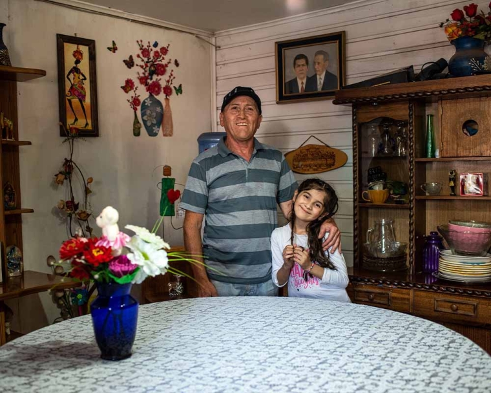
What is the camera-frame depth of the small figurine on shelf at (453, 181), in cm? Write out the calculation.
Edges: (452, 169), (452, 195)
Physical size across the view ≈ 16.6 cm
Size in pixels = 195 - 169 = 26 px
Focal length ≈ 540 px
Depth = focal length * physical size / size in pixels = 540 * 16.6 / 26 = 344.8 cm
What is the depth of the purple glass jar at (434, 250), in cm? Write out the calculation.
Edges: (436, 231), (429, 274)
Physical size across the view ≈ 27.2 cm
Size in pixels = sqrt((436 - 429)^2 + (274 - 231)^2) = 44 px
Depth = focal length * physical size / size in pixels = 540 * 27.2 / 44 = 333.8 cm
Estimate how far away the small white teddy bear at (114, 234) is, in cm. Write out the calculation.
Edges: (101, 212), (121, 254)
Physical size across the view ≈ 12.5 cm
Size in pixels = sqrt((121 - 101)^2 + (254 - 212)^2) = 47 px
Depth = focal length * physical size / size in pixels = 540 * 12.5 / 47 = 143.6 cm
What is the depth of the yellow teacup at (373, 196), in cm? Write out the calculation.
Edges: (361, 197), (388, 196)
Physical size across the view ≈ 17.6 cm
Size in pixels = sqrt((388 - 361)^2 + (197 - 196)^2) = 27 px
Depth = focal length * physical size / size in pixels = 540 * 17.6 / 27 = 352.0 cm
